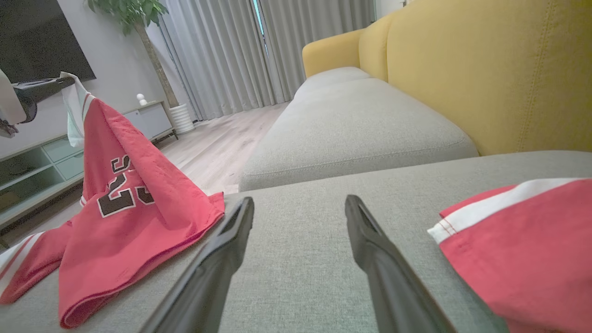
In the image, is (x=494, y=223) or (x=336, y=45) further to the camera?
(x=336, y=45)

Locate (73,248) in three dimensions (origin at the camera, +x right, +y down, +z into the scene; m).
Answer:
(-0.273, 0.077, 0.269)

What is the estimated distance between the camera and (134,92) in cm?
268.4

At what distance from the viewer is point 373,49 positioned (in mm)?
1559

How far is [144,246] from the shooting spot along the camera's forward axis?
279 mm

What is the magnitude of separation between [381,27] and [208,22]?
9.252 ft

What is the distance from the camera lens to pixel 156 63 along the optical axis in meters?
2.804

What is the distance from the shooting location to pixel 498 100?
42.6 cm

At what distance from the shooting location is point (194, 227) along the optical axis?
0.951 ft

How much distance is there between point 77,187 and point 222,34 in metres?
2.621

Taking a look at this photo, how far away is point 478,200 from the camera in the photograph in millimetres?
184

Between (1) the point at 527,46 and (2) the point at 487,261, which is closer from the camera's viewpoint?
(2) the point at 487,261

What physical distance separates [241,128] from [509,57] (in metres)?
2.458

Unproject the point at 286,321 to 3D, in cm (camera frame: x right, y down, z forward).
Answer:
(-0.7, 10.0, 16.7)

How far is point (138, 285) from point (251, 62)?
363.6 cm

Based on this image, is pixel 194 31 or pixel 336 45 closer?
pixel 336 45

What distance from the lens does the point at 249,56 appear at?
3269 millimetres
